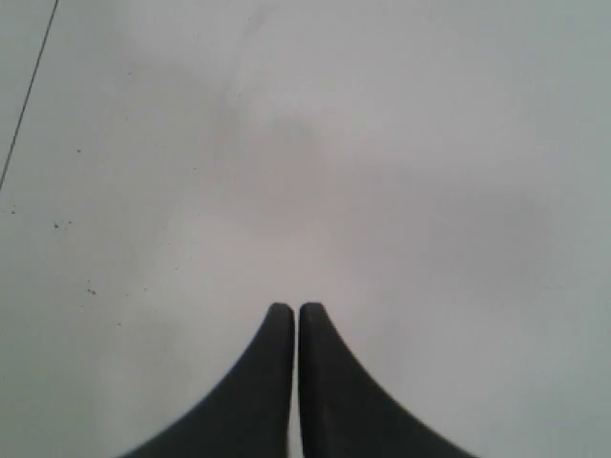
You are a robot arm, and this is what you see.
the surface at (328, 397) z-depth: 0.074 m
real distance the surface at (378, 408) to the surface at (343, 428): 0.009 m
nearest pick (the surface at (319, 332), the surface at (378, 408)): The surface at (378, 408)
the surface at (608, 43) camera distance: 0.335 m
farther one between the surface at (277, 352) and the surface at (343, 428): The surface at (277, 352)
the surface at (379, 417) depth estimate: 0.069 m
